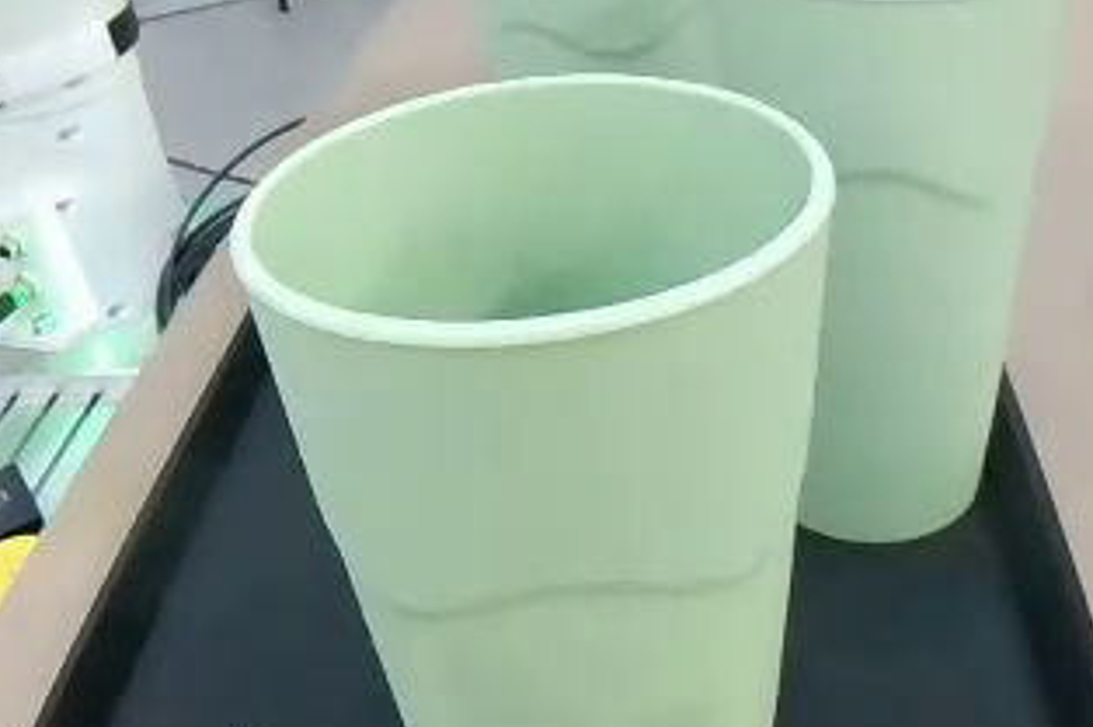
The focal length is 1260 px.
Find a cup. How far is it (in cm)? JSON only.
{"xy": [527, 520], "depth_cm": 16.4}
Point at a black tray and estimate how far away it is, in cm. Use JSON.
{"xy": [945, 652], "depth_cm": 30.8}
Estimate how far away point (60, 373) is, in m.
0.727
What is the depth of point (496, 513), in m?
0.163
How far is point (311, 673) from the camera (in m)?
0.321
